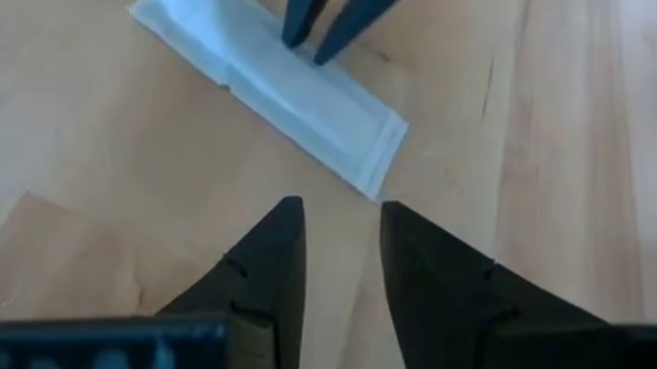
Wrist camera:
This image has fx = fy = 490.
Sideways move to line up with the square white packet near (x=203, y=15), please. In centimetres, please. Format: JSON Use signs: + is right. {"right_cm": -4.0}
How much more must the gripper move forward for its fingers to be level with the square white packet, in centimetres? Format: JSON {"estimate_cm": 5.3}
